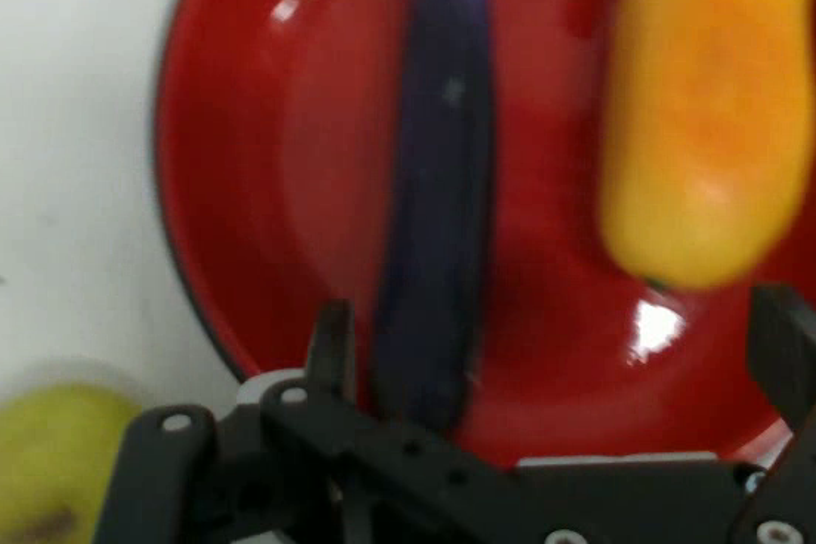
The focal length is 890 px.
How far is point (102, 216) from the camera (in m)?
0.317
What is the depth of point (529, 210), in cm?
30.1
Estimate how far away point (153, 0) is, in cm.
32.2
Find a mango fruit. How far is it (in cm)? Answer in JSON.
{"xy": [707, 98], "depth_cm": 24.5}
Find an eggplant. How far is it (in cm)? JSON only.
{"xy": [435, 200], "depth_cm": 29.2}
